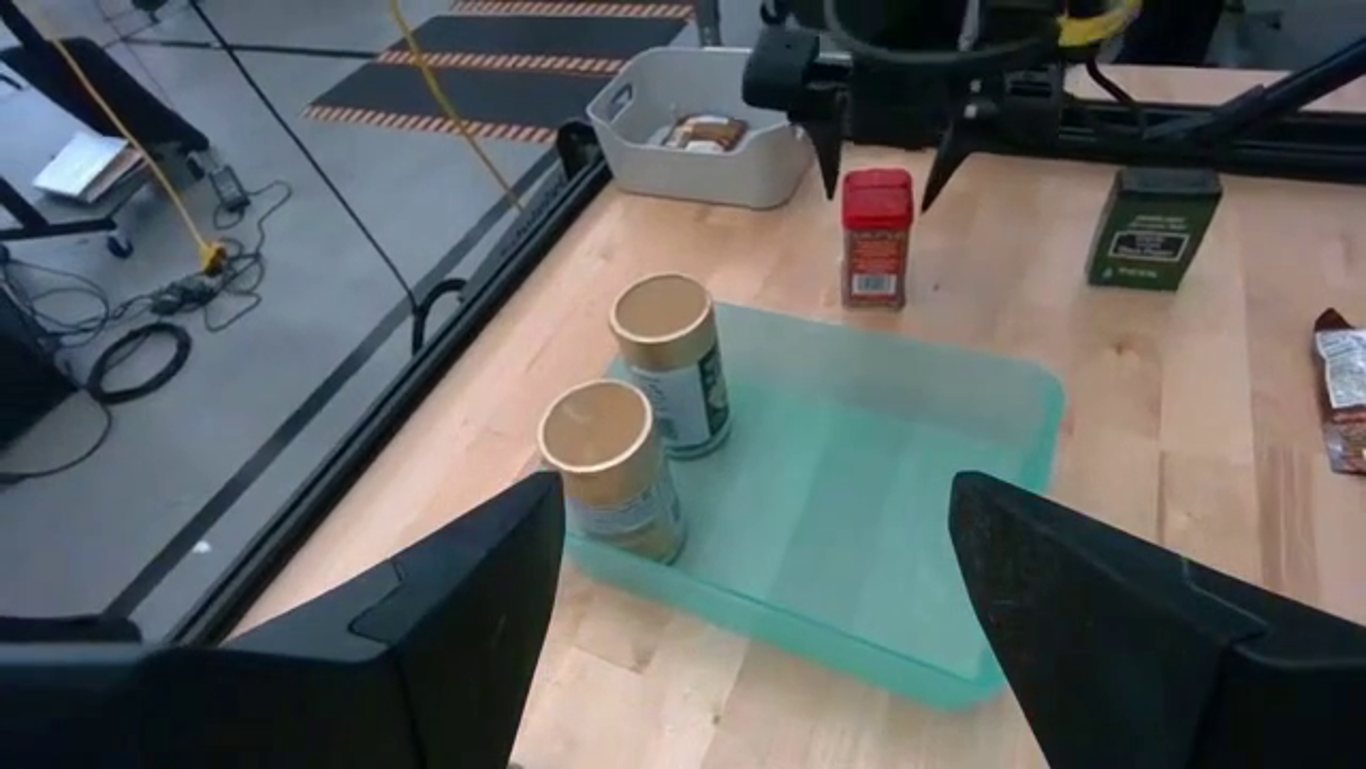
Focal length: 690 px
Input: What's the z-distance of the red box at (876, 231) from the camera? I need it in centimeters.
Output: Approximately 47.1 cm.
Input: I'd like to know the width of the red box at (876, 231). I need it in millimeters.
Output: Approximately 43 mm.
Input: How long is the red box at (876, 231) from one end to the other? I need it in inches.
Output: Approximately 3.9 in.
